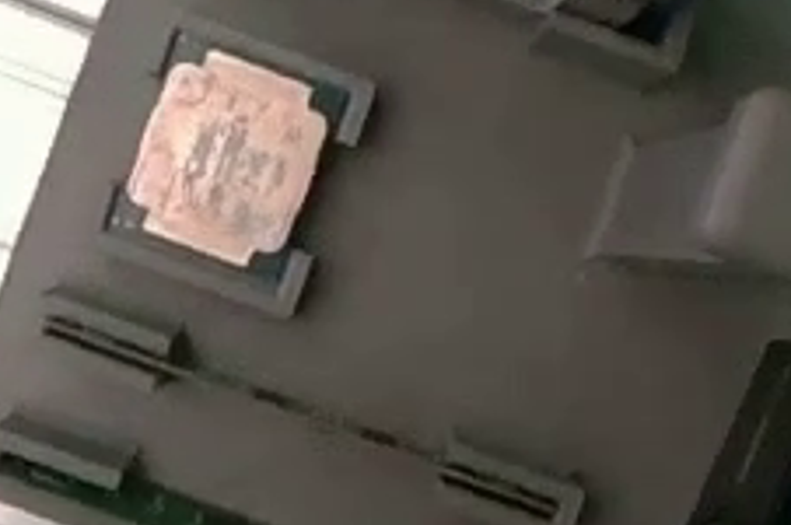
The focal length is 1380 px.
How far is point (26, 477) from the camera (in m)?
0.339
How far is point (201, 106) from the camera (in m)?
0.348
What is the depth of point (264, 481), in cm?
36.2
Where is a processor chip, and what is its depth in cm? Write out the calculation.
Position in the image: (232, 141)
Edges: (192, 251), (261, 68)
Apparent size = sqrt((261 - 192)**2 + (251 - 68)**2) = 196 px
Actual size ~ 4.9 cm
Depth = focal length * actual size / apparent size = 1380 * 4.9 / 196 = 34.5 cm
